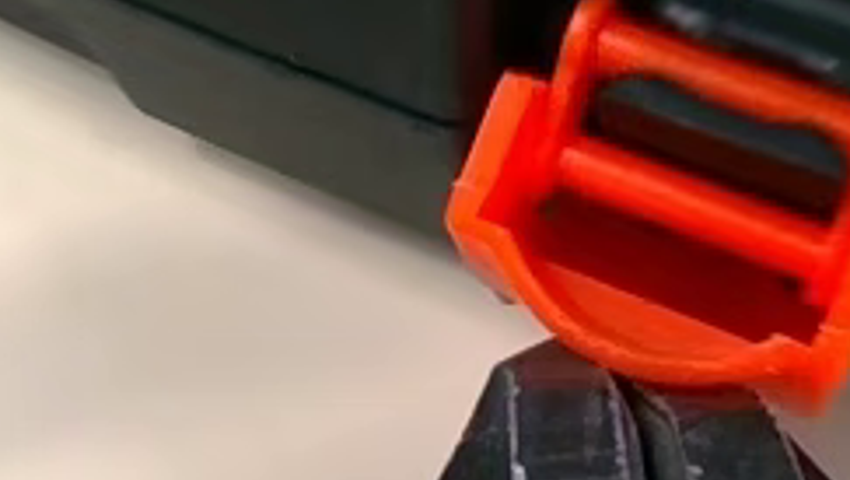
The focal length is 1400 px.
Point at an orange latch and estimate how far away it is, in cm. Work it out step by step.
Position in the image: (687, 208)
Endpoints: (625, 374), (735, 56)
Apparent span = √((735 − 625)² + (374 − 56)²) = 336 px
Physical span ≈ 2.3 cm
Distance = focal length × physical span / apparent span = 1400 × 2.3 / 336 = 9.6 cm
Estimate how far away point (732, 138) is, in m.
0.094
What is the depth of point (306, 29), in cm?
10.8
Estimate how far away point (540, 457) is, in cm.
8.4
